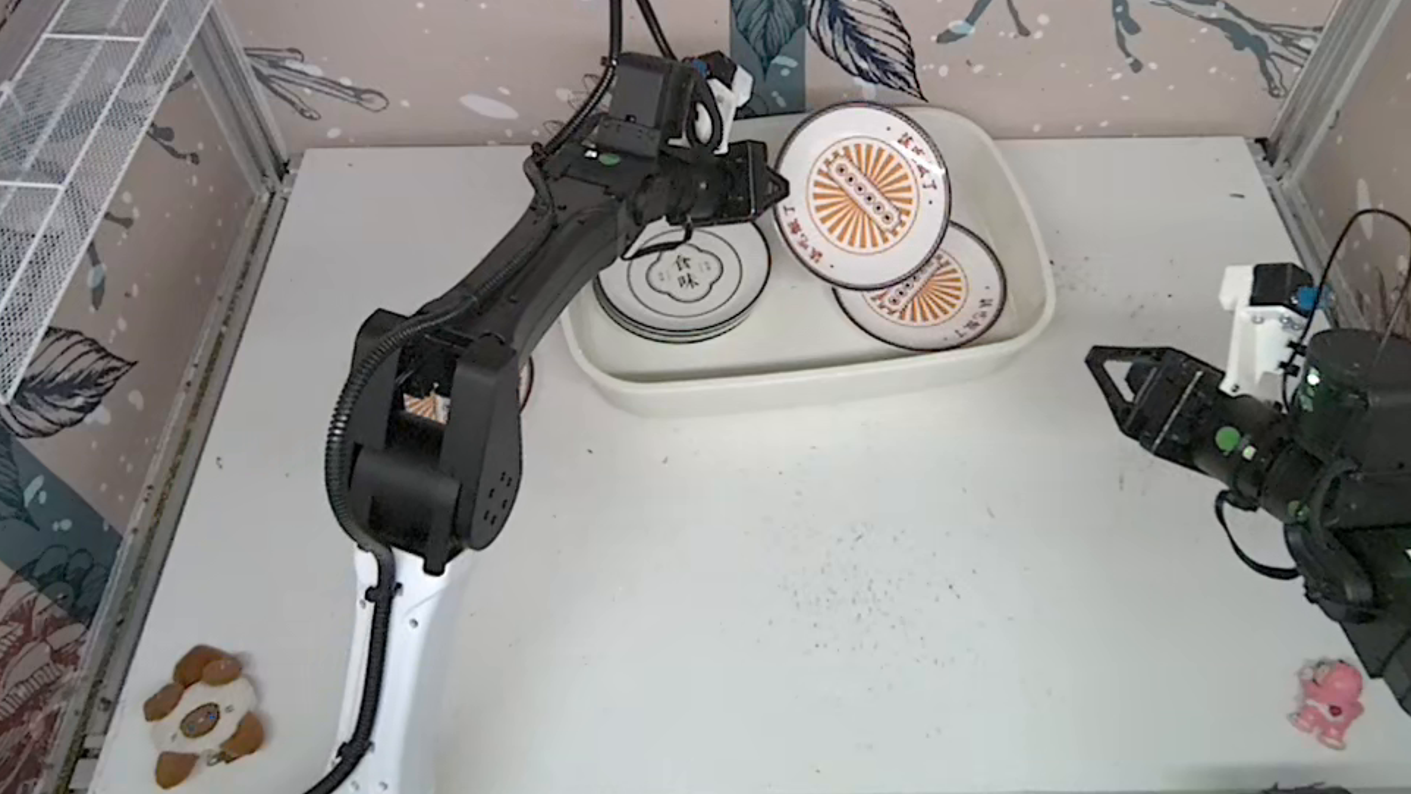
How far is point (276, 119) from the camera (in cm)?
123.7
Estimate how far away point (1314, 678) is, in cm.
84.2
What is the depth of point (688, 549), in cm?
93.2
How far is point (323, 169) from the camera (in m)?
1.242
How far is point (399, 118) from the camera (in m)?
1.233
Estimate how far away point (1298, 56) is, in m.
1.174
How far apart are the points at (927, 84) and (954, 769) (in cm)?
70.9
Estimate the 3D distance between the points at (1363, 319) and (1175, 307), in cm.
21.6
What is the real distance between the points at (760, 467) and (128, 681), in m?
0.552
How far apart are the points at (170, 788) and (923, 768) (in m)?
0.566
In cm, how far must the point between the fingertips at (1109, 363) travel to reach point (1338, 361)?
20.4
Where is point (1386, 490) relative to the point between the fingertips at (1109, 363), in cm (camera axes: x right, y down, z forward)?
7.7, 4.7, -20.2
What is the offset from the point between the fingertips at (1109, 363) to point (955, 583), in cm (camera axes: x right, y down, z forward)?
-8.4, 20.3, 13.3
